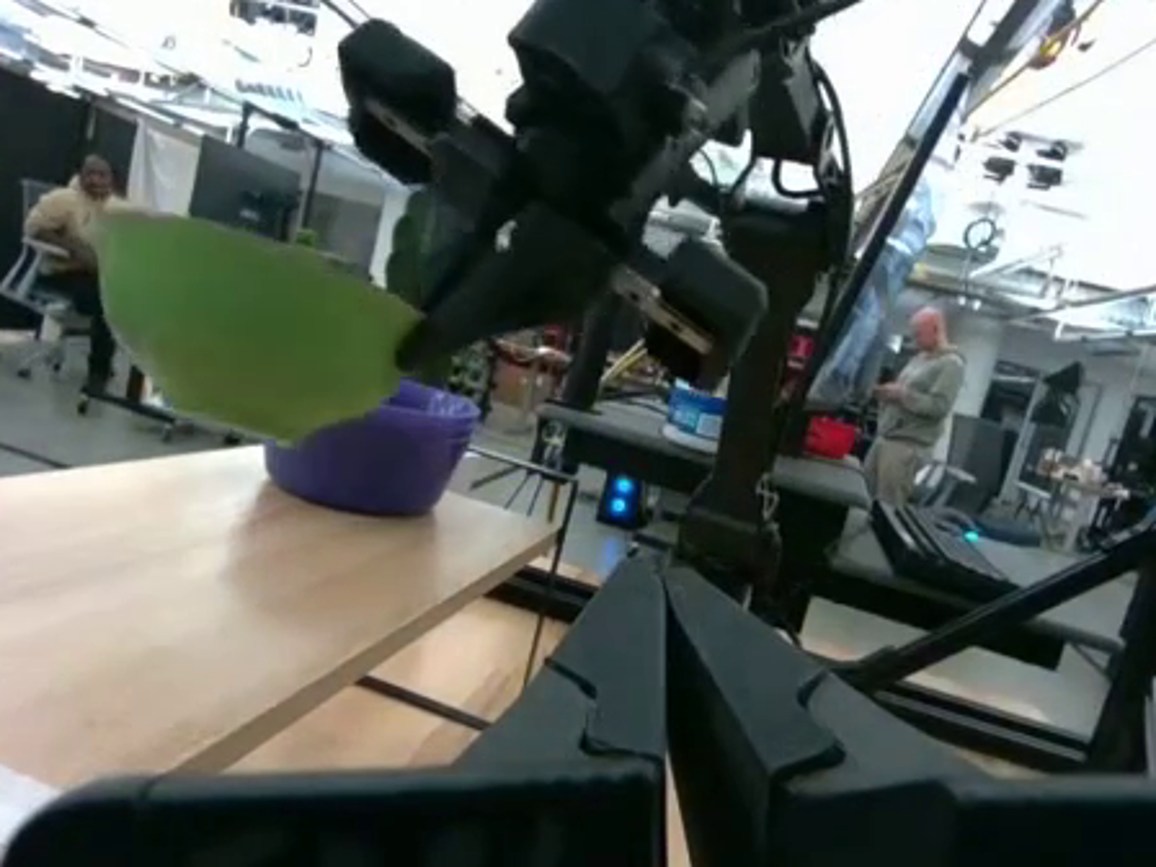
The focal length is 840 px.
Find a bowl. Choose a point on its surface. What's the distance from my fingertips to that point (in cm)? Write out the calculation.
Where the fingertips would meet: pixel (670, 604), depth ≈ 11.0 cm
Bowl: pixel (375, 465), depth ≈ 43.6 cm
Forward = object depth - fingertip depth = 43.6 - 11.0 = 32.6 cm
Right of the fingertips ≈ -12.4 cm
Down from the fingertips ≈ -1.5 cm
Total distance = √(forward² + right² + down²) = √(32.6² + (-12.4)² + (-1.5)²) = 34.9 cm
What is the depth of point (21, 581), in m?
0.279
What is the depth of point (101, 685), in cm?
23.4
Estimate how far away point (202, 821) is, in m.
0.035
